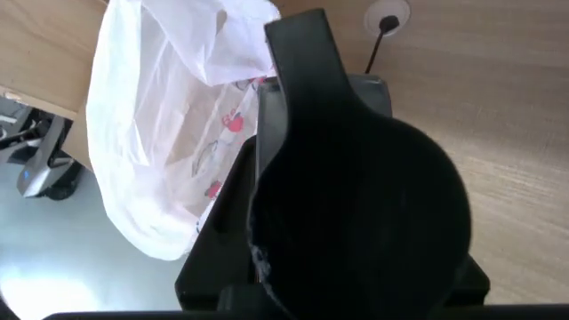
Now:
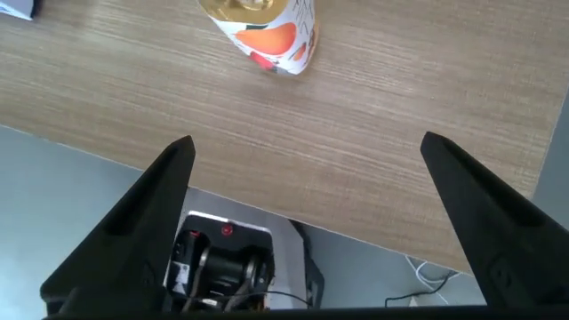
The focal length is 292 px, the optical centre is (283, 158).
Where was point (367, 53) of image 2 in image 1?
out of view
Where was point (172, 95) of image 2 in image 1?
out of view
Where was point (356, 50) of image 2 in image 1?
out of view
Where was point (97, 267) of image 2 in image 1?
on the gripper
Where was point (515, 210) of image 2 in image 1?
on the gripper
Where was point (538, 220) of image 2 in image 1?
on the gripper
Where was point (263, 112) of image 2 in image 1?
out of view
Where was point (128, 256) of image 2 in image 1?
on the gripper
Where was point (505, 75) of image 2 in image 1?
out of view
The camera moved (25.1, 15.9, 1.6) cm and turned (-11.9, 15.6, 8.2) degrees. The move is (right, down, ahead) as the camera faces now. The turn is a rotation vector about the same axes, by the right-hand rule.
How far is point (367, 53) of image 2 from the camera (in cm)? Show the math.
Same point in image 1: out of view, so can't triangulate
Estimated depth: about 27.5 cm
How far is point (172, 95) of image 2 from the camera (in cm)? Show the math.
Same point in image 1: out of view, so can't triangulate
Estimated depth: about 30.7 cm
